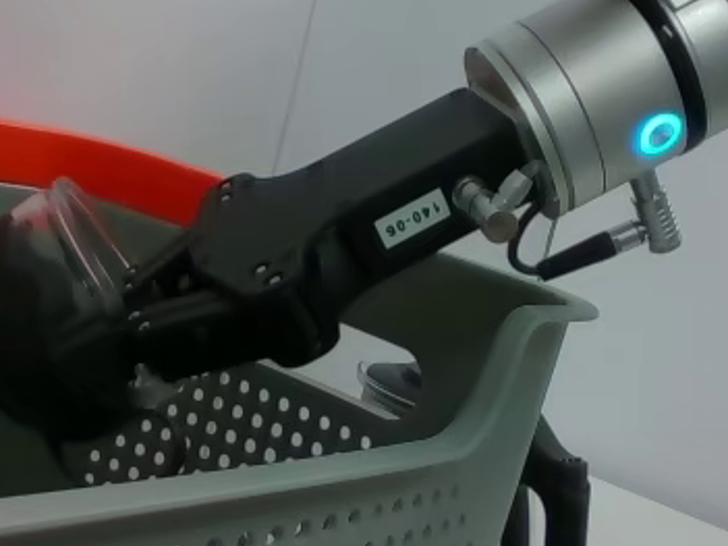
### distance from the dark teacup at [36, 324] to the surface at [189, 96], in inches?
The distance is about 9.7in.

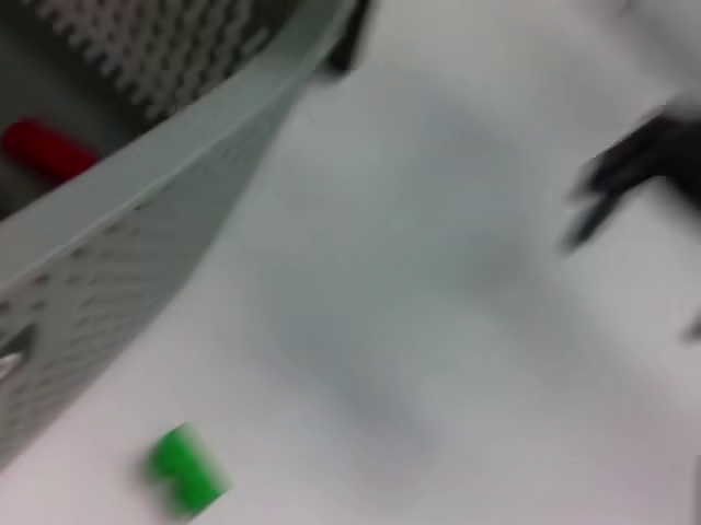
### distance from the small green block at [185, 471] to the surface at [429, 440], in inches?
The distance is about 5.3in.

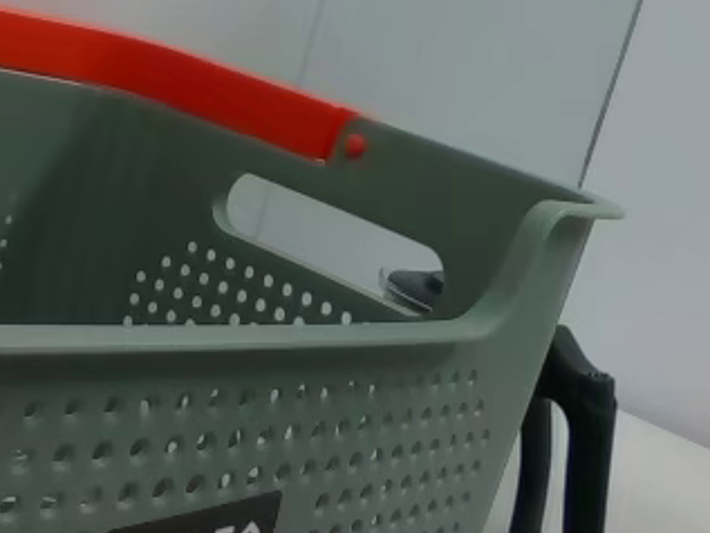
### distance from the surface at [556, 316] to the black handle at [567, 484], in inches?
The distance is about 7.4in.

